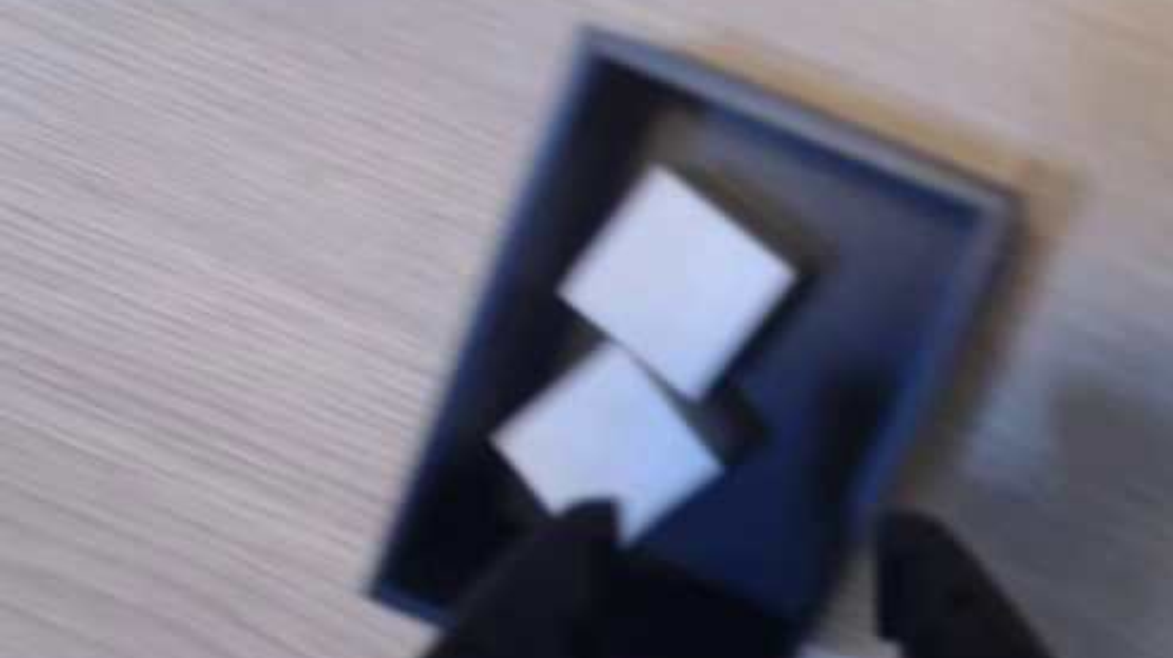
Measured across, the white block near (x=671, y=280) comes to 25 mm.
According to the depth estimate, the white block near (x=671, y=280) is 146 mm from the camera.
